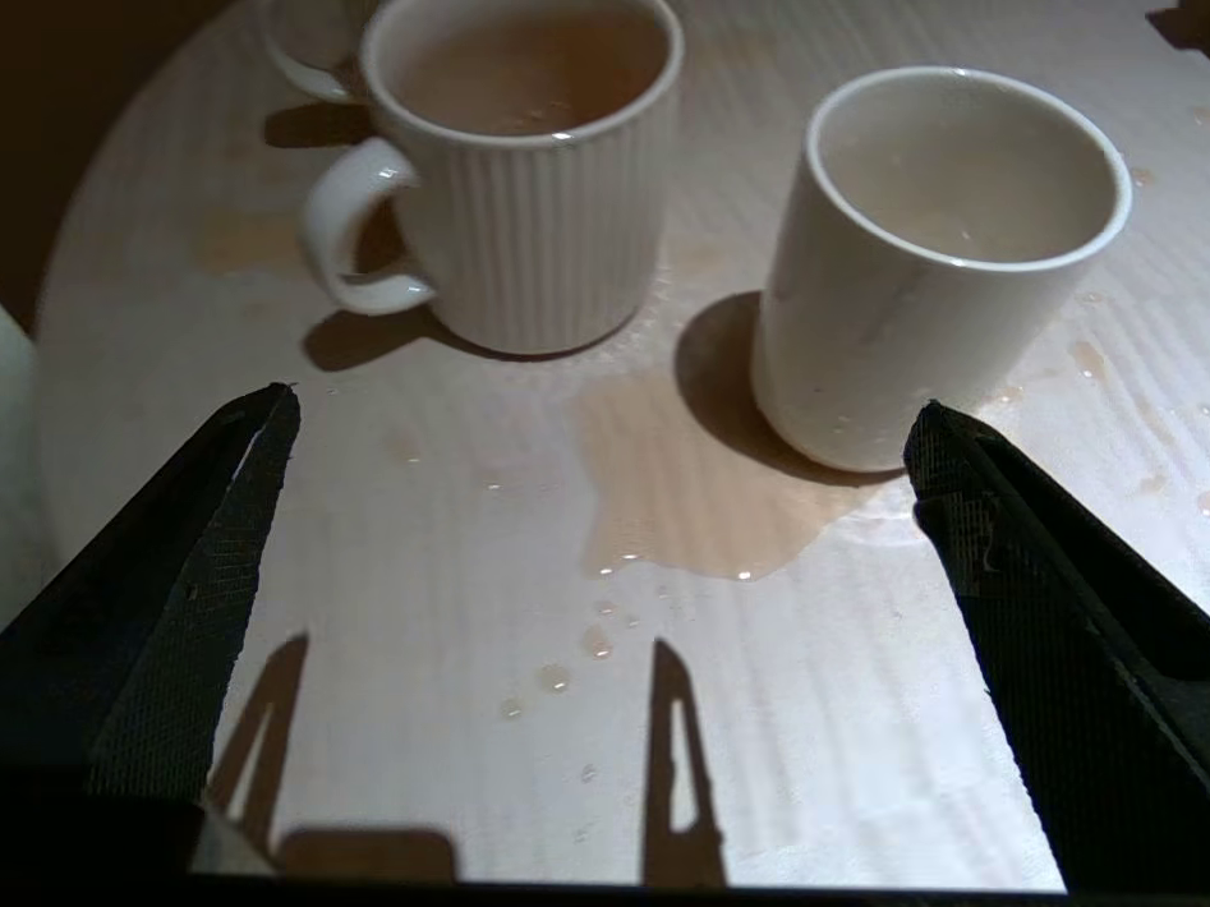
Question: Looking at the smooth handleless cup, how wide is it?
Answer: The smooth handleless cup has a width of 79 mm.

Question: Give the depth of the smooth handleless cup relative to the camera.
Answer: In camera coordinates, the smooth handleless cup has a depth of 195 mm.

